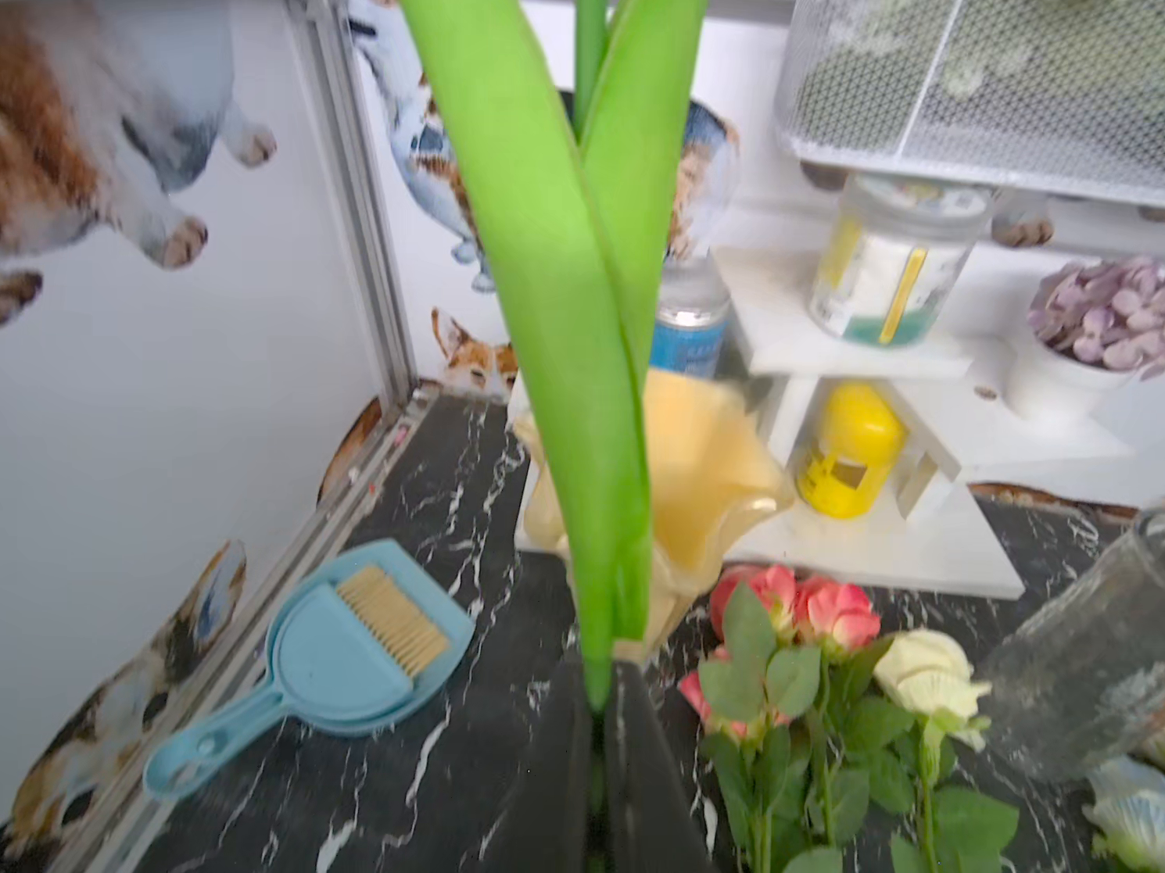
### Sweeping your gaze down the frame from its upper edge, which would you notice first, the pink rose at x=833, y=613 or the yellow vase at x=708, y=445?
The yellow vase.

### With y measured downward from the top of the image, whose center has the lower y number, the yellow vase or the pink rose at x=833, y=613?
The yellow vase.

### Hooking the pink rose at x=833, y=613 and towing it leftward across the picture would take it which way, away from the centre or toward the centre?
Toward the centre.

